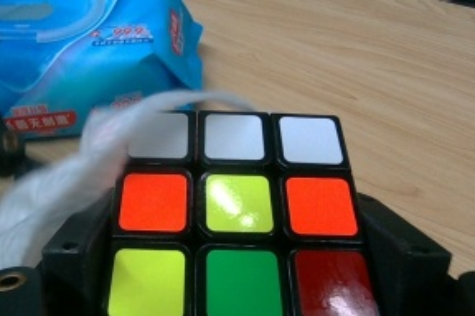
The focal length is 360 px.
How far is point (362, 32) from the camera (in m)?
0.331
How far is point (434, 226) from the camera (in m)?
0.197
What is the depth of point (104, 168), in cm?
8.9
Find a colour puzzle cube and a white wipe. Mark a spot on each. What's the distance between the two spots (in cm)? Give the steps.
Colour puzzle cube: pixel (238, 283), depth ≈ 7.5 cm
White wipe: pixel (58, 190), depth ≈ 8.6 cm
Gap in the image plane ≈ 4.6 cm
Depth gap = 8.6 − 7.5 = 1.1 cm
Straight-line distance = √(gap in the image plane² + depth gap²) = √(4.6² + 1.1²) = 4.7 cm
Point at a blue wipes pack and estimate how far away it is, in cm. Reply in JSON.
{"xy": [71, 56], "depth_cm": 22.9}
